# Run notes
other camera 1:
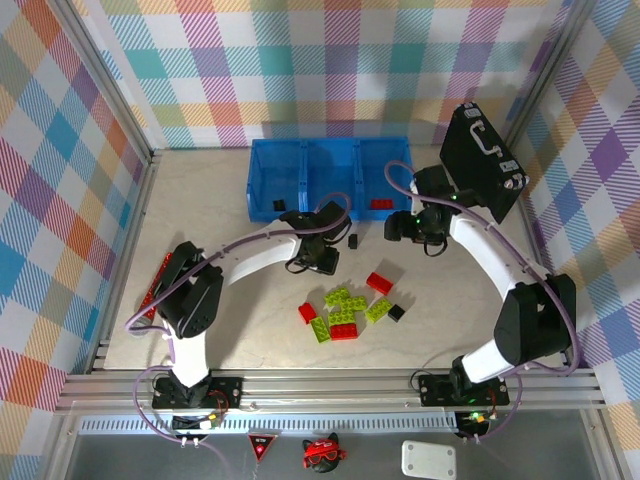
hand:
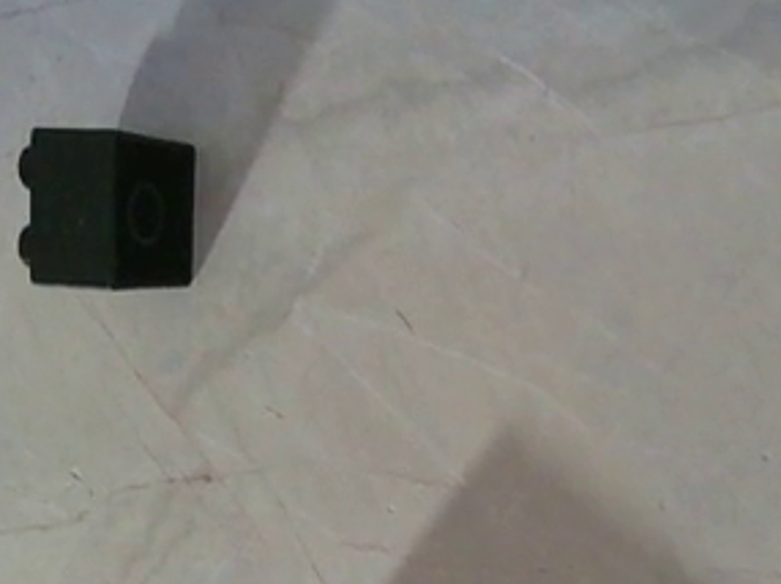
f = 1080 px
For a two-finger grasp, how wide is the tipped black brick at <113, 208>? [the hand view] Something like 3.4 cm.
